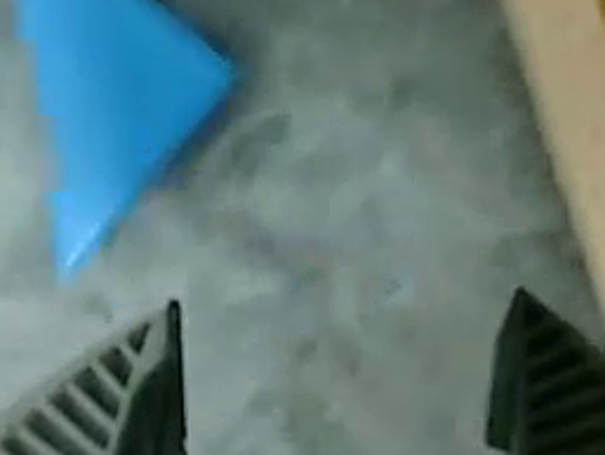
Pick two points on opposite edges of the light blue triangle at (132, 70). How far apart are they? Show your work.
Physical size: about 2.4 cm
Edges: (35, 86), (226, 55)
Size in pixels = sqrt((226 - 35)^2 + (86 - 55)^2) = 193 px
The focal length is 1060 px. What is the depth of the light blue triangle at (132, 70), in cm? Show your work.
Distance from the camera = focal length * physical size / size in pixels = 1060 * 2.4 / 193 = 13.2 cm
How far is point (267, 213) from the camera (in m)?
0.14
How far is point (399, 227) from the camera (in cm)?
14.5
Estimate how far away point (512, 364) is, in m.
0.11
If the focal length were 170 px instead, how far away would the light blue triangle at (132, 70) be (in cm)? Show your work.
Distance from the camera = focal length * physical size / size in pixels = 170 * 2.4 / 193 = 2.1 cm
